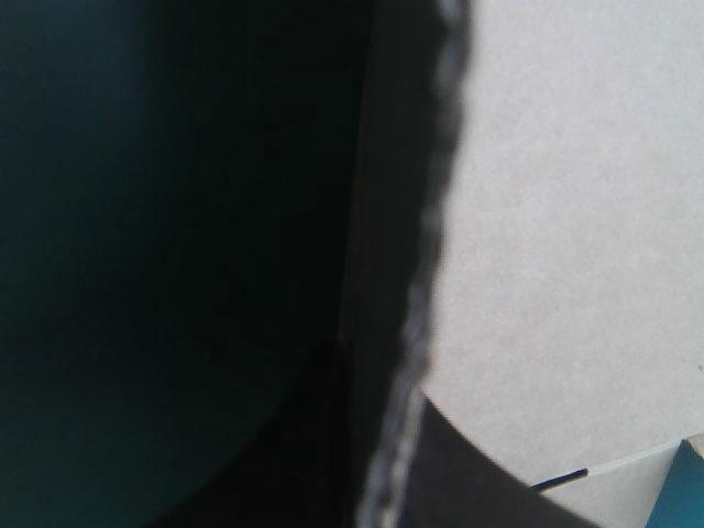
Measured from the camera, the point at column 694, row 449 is 9.9 in away.
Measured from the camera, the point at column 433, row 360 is 6.7 in away.
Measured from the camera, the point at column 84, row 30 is 4.0 in away.
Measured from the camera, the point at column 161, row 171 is 4.5 in away.
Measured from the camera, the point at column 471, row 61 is 5.6 in away.
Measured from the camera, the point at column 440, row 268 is 6.3 in away.
